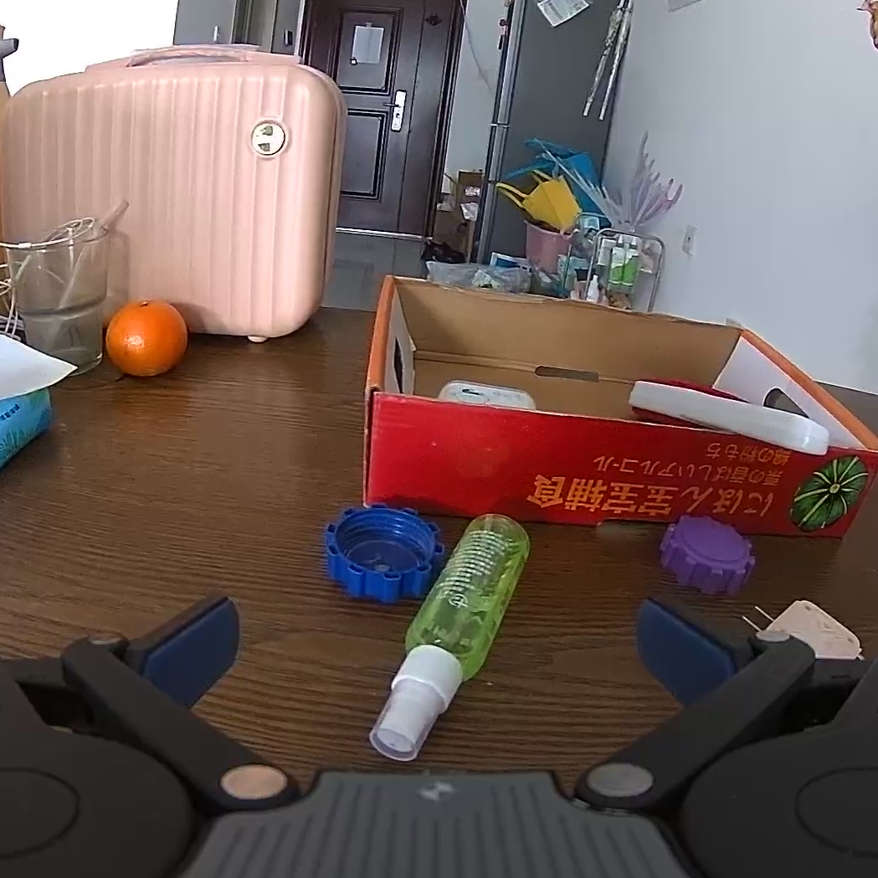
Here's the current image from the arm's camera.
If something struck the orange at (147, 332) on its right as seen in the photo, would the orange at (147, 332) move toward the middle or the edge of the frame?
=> the edge
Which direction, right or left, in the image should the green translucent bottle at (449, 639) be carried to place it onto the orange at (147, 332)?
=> left
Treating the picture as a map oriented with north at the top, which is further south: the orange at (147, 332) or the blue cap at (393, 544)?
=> the blue cap
